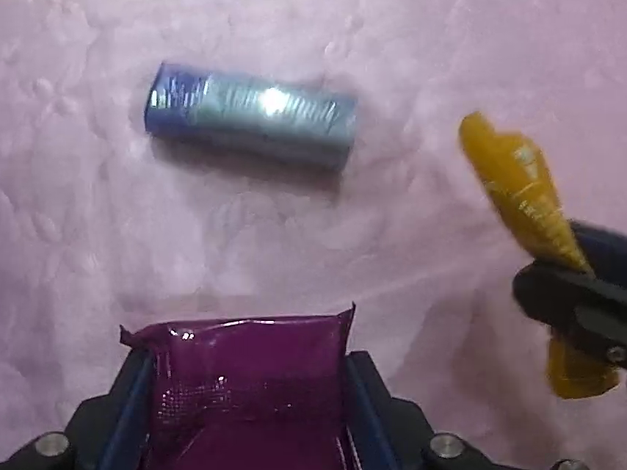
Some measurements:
[request] Please estimate the real-world length of the blue-violet cylindrical snack tube @ (252,113), taking its longest visible dimension. No need to be exact.
[reply] Roughly 8 cm.
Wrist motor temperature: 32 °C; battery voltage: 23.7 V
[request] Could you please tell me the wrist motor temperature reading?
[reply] The wrist motor temperature is 32 °C.
[request] When you look at this photo, can you tell me which of the two, the pink quilted bedspread @ (312,4) or the blue-violet cylindrical snack tube @ (252,113), is positioned farther away from the camera that took it?
[reply] The pink quilted bedspread, by depth.
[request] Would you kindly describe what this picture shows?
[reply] A shiny blue and teal roll-shaped item lies on a wrinkled pink surface, while a glossy purple packet is held between gripper fingers at the bottom and a yellow item is held by dark jaws on the right.
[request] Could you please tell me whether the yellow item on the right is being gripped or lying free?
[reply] It is being gripped between dark jaws.
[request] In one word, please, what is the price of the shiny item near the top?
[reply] Unknown.
